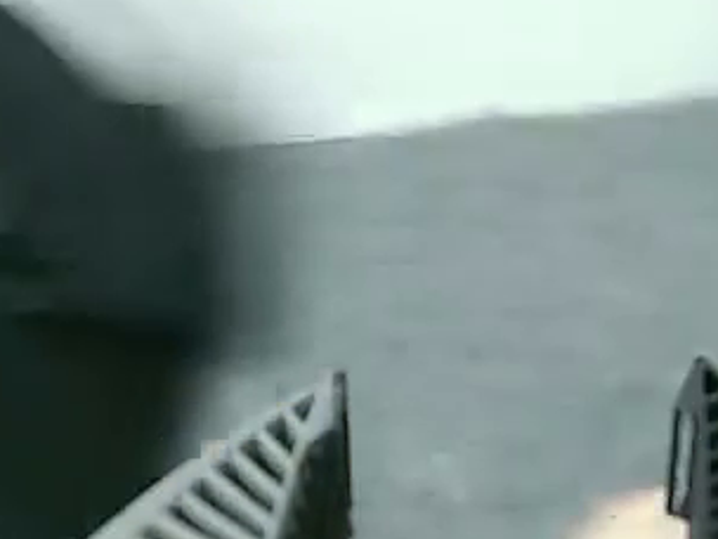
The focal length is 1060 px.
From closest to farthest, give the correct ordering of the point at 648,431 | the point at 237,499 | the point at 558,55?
the point at 237,499 → the point at 648,431 → the point at 558,55

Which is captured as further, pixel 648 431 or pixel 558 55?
pixel 558 55

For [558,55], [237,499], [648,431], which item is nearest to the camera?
[237,499]

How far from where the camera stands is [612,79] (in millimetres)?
525

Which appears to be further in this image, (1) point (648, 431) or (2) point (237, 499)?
(1) point (648, 431)

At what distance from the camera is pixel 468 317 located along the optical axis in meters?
0.47

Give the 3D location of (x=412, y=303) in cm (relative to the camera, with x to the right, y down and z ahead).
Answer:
(2.4, 1.5, 48.2)

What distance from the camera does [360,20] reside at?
1.716 feet

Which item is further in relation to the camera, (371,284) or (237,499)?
(371,284)

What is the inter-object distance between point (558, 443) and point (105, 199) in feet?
0.67

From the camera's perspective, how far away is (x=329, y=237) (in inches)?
20.70

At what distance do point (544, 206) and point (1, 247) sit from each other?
23.9 cm

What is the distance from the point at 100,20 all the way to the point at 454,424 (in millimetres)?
278

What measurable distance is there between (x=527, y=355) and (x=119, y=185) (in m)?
0.18

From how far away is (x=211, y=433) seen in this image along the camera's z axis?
0.47 m

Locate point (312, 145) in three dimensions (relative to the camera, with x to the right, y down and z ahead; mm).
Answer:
(-25, -67, 579)

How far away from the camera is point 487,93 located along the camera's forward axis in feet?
1.78

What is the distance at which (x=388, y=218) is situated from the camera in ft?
1.72

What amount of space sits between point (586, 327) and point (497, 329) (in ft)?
0.13

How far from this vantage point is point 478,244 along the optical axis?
0.49 metres

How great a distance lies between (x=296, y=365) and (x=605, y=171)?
173mm

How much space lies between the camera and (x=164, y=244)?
17.73 inches

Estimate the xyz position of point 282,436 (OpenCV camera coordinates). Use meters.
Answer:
(-0.008, 0.018, 0.118)
